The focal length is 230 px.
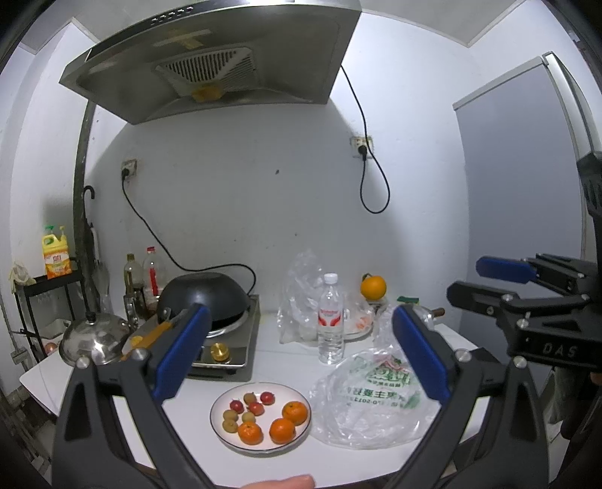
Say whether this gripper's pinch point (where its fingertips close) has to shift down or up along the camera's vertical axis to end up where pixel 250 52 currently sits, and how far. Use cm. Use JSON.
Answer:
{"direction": "up", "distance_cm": 62.2}

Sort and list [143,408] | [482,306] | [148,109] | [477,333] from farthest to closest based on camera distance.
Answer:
1. [148,109]
2. [477,333]
3. [482,306]
4. [143,408]

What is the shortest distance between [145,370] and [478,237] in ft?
2.954

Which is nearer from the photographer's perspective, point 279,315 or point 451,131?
point 279,315

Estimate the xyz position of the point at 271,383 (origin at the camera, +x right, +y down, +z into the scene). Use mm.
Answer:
(-56, 284, 403)

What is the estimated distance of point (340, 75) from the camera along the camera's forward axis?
0.803 m

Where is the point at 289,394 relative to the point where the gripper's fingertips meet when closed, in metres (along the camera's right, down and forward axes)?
(-0.017, 0.258, 0.247)

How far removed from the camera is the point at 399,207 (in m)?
0.863

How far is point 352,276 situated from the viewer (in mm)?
878

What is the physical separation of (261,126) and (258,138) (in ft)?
0.170

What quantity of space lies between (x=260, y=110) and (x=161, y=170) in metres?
0.473

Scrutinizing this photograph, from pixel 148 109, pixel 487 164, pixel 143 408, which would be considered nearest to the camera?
pixel 143 408

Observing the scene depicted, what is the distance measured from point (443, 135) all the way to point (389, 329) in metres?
0.921

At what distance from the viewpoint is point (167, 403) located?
332 mm

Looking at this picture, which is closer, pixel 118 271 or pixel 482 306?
pixel 482 306

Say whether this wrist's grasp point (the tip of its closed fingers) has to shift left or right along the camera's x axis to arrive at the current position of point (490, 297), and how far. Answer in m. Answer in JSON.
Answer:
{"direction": "right", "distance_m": 0.120}

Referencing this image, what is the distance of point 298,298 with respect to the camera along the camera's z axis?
61.8cm

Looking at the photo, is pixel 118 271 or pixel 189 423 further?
pixel 118 271

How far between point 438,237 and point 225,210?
896 mm

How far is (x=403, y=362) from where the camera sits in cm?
43.7

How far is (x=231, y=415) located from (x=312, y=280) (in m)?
0.457

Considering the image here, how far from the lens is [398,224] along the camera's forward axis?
0.869 m

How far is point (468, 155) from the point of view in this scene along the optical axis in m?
0.622

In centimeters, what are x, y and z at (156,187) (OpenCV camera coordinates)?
(-58.9, -23.2, 80.5)

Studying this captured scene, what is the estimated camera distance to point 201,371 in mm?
458

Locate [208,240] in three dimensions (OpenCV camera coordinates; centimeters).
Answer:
(-34.6, -0.8, 83.8)

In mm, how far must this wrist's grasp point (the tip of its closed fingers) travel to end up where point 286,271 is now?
739
